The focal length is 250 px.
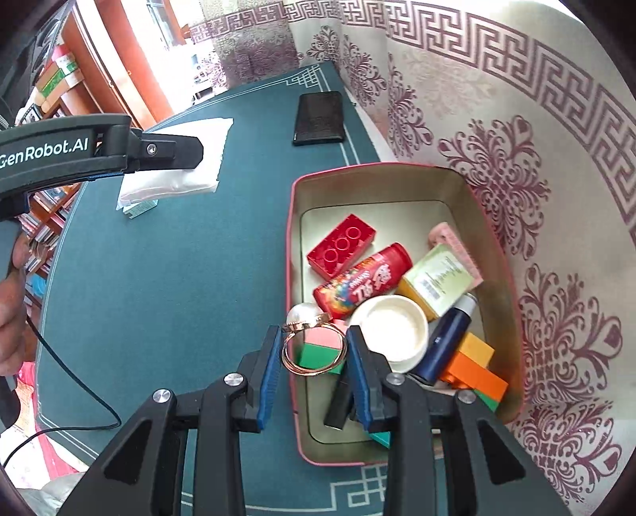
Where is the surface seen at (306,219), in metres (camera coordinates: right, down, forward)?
(-0.008, -0.056, 0.259)

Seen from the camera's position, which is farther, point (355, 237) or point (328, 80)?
point (328, 80)

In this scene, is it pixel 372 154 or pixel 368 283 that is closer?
pixel 368 283

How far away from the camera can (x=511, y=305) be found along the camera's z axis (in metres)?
0.151

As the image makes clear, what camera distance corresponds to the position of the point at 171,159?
86 mm

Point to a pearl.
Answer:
(306, 318)

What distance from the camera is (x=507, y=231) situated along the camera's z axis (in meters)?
0.170

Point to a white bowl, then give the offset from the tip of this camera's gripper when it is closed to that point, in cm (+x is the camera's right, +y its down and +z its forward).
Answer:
[392,330], offset (5.5, 0.6, 3.6)

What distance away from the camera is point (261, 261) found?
256 millimetres

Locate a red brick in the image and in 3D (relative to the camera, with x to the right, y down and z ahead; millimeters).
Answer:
(342,246), at (27, -23, 227)

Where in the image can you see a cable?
(79, 382)

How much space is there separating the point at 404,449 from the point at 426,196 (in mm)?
262

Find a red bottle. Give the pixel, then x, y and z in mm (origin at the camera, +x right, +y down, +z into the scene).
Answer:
[362, 278], at (40, 6, 199)

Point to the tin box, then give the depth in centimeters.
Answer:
(292, 246), 19.9 centimeters

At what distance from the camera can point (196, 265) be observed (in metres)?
0.267

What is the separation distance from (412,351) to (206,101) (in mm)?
659

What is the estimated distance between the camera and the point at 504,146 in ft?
0.437

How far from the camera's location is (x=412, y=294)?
0.588 feet

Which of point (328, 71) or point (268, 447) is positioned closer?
point (268, 447)

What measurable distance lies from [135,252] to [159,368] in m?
0.182

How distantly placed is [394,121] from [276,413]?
0.341 meters

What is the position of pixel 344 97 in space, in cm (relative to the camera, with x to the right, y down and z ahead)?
(5.7, -32.2, 36.7)

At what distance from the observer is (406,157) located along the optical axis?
0.261 metres
